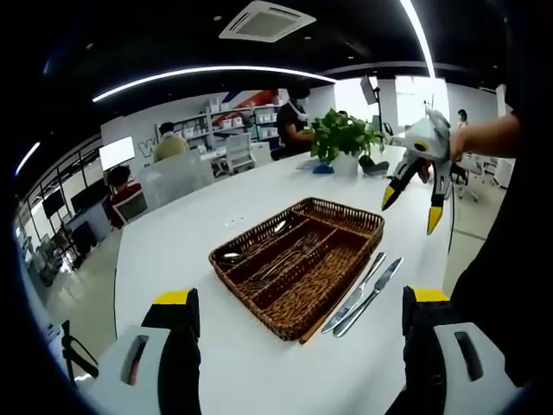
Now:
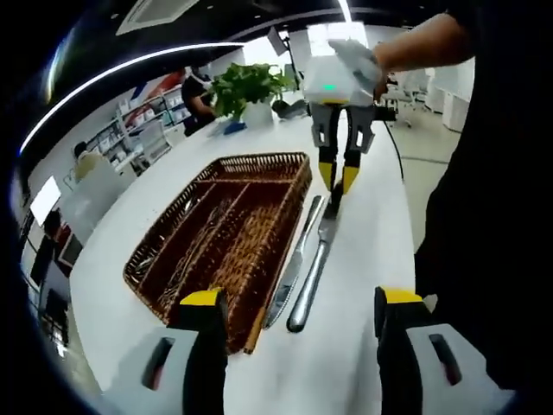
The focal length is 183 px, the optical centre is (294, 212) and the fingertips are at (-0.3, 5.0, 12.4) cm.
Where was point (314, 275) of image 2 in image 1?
[364, 306]
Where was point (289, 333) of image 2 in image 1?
[335, 337]
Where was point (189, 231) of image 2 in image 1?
[279, 247]
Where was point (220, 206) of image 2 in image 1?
[308, 237]
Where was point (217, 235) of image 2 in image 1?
[306, 258]
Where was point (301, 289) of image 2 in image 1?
[353, 312]
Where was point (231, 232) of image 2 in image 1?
[314, 259]
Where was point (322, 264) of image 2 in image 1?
[371, 300]
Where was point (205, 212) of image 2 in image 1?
[294, 237]
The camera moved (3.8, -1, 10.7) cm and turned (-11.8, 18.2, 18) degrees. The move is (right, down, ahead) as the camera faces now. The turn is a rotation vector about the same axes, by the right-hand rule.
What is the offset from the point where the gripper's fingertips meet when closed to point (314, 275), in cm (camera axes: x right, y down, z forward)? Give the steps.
Match in image 1: (364, 306)
Lens distortion: too large to triangulate
Depth by eye ≈ 21.3 cm
Right of the camera ≈ 2.5 cm
Down from the camera ≈ 7.7 cm
From the fingertips = (right, down, depth) - fingertips = (2.5, 7.7, 21.3) - (-0.3, 5.0, 12.4) = (2.8, 2.7, 8.9) cm
If I closed now, would that point be between the fingertips? no
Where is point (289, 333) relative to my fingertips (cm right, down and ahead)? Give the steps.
Match in image 1: (335, 337)
Lens distortion: noticeable, but triangulation still works here
Corrected for the turn = (335, 337) rotated by (11.8, -18.2, -18) degrees = (302, 277)
Parallax in y = 277 - 333 = -56 px
Pixels from centre = 277 - 212 = 65 px
Depth = (focal length * move down - pixels from centre * move ahead) / parallax = (183 * (-1) - 65 * 10.7) / (-56) = (-183 - 695.5) / (-56) = -878.5 / (-56) = 15.7 cm
Right of the camera ≈ -0.5 cm
Down from the camera ≈ 12.2 cm
From the fingertips = (right, down, depth) - fingertips = (-0.5, 12.2, 15.7) - (-0.3, 5.0, 12.4) = (-0.2, 7.2, 3.3) cm
If I closed now, would that point be between the fingertips? no
